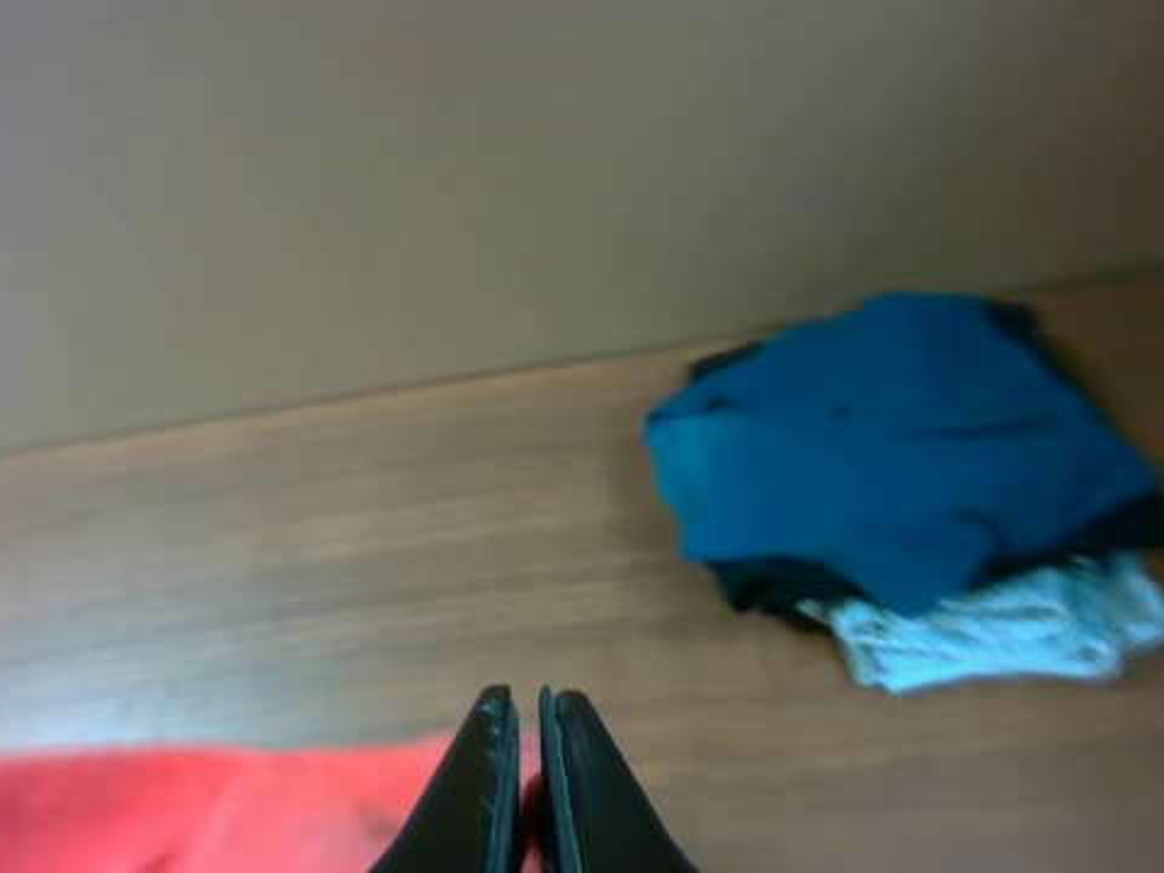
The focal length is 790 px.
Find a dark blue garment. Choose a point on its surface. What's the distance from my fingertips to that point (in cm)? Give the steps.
Where the fingertips would meet: pixel (543, 723), depth ≈ 9.5 cm
Dark blue garment: pixel (888, 452), depth ≈ 50.6 cm
Forward = object depth - fingertip depth = 50.6 - 9.5 = 41.1 cm
Right of the fingertips ≈ 22.1 cm
Down from the fingertips ≈ -2.3 cm
Straight-line distance = sqrt(forward^2 + right^2 + down^2) = sqrt(41.1^2 + 22.1^2 + (-2.3)^2) = 46.7 cm
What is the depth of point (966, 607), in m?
0.495
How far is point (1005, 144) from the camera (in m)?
0.580
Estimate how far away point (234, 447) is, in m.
0.747
